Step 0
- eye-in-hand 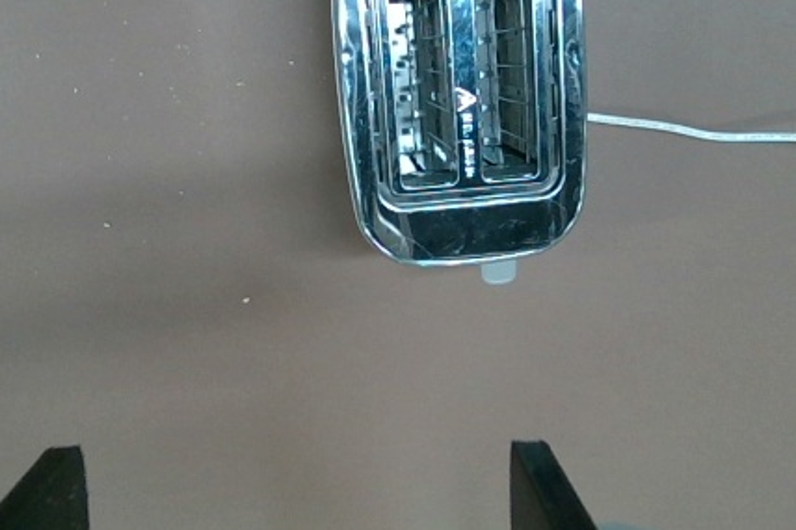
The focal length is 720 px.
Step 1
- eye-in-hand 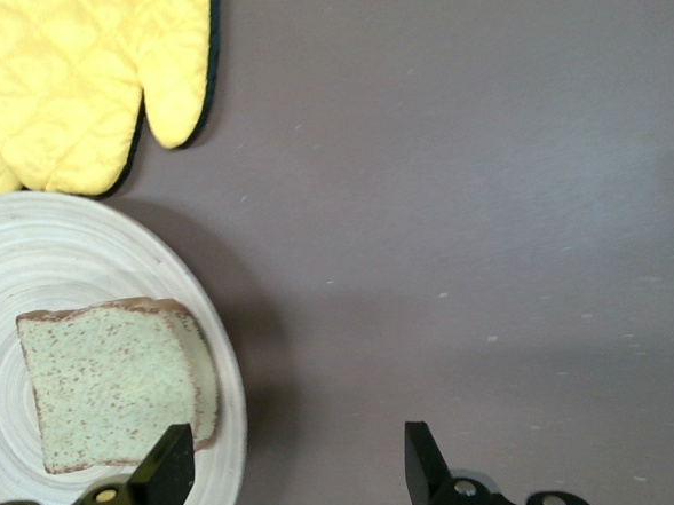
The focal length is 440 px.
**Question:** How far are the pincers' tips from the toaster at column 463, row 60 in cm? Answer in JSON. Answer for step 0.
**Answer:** {"value_cm": 32.8}

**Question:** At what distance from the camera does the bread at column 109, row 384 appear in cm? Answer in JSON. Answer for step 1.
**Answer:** {"value_cm": 29.2}

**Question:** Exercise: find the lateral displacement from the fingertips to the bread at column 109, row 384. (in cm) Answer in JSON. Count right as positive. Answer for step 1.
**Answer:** {"right_cm": -13.3}

